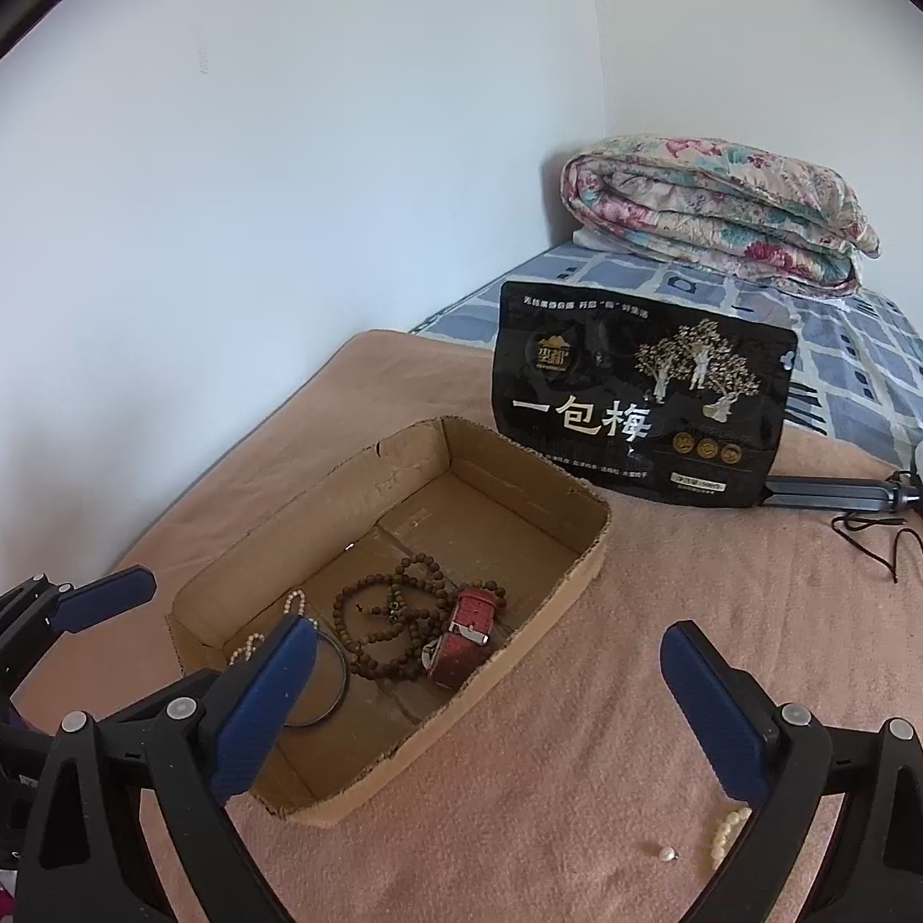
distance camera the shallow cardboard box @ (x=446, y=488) Roughly 14.0 in from the viewpoint.
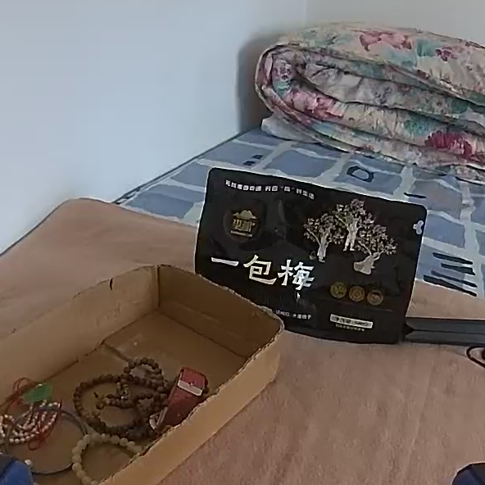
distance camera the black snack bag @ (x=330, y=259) Roughly 20.4 in from the viewpoint.
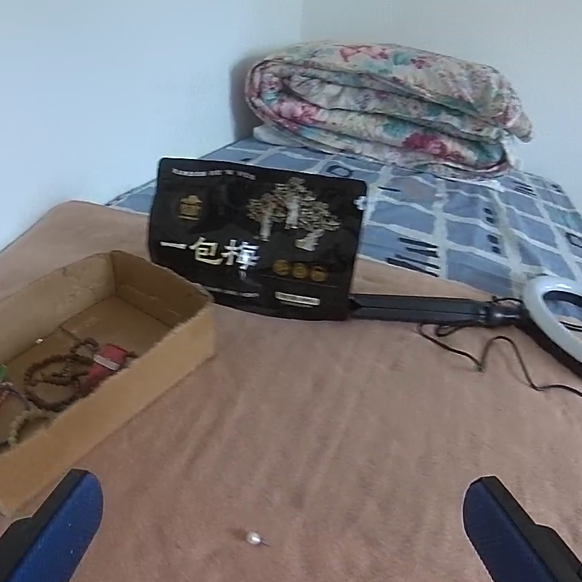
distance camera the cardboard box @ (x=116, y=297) Roughly 18.6 in from the viewpoint.
